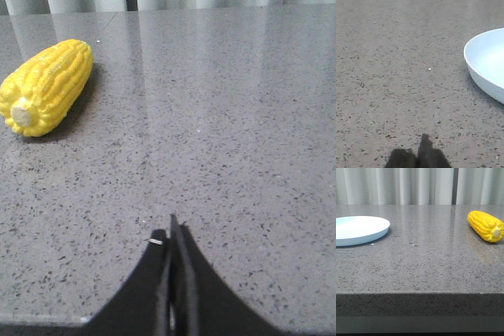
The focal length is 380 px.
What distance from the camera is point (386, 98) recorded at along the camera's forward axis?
12.04 inches

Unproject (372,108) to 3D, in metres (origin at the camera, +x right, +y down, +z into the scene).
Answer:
(-0.037, 0.019, 0.292)

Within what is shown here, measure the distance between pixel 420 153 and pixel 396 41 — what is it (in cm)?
31.9

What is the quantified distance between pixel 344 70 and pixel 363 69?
0.67 inches

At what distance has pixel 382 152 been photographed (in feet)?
0.793

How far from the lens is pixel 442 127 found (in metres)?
0.271

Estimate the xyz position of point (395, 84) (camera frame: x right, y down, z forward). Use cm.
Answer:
(-2.2, 0.1, 32.9)

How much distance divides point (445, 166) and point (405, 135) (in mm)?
155

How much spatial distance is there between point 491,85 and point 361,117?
0.103 meters

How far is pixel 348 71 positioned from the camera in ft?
1.151

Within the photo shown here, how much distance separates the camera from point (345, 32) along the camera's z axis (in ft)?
1.474

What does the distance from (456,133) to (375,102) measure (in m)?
0.073

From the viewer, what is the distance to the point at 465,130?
268 millimetres

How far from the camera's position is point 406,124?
272mm

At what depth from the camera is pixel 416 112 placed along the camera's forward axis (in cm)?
28.7

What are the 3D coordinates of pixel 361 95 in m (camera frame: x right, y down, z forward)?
(-0.048, 0.010, 0.310)

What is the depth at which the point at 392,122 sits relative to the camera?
274 mm
